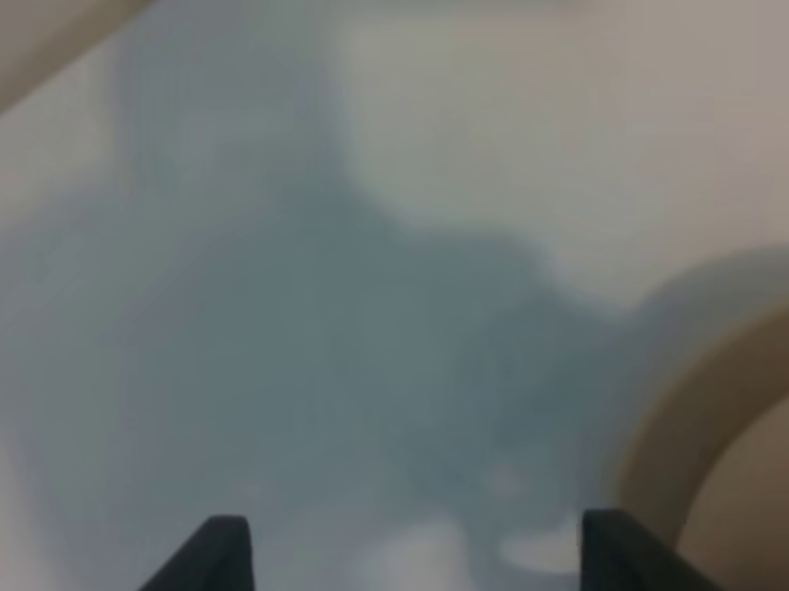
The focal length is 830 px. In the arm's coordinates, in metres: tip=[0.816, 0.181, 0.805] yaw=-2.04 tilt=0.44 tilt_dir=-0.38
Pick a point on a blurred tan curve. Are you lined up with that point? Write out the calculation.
Blurred tan curve: pixel (709, 396)
Spot straight below the gripper: (415, 479)
Error right in the picture ≈ 0.063 m
Error up in the picture ≈ 0.019 m
Picture right, in the arm's axes = (cos(yaw), sin(yaw)) = (cos(-2.04), sin(-2.04)) = (-0.452, -0.892)
Picture up, in the arm's axes = (-sin(yaw), cos(yaw)) = (0.892, -0.452)
Move = error right × picture right + error up × picture up = 0.063 × (-0.452, -0.892) + 0.019 × (0.892, -0.452) = (-0.012, -0.065) m
Goal = tip + move = (0.816, 0.181) + (-0.012, -0.065) = (0.804, 0.116) m
Distance to move = √((-0.012)² + (-0.065)²) = 0.066 m
Lined up (within 0.02 m)? 0.066 ≥ 0.02, so no
